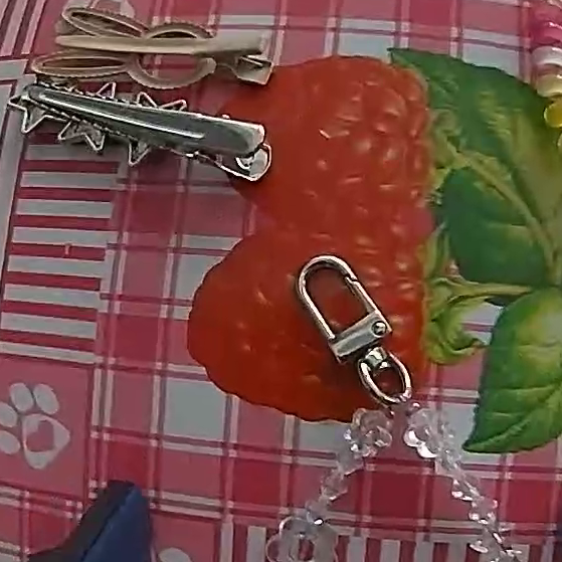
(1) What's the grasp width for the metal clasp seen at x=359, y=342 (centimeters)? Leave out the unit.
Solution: 1.2
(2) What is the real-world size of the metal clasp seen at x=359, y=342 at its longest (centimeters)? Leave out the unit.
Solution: 3.3
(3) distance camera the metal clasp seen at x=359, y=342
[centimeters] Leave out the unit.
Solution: 11.6
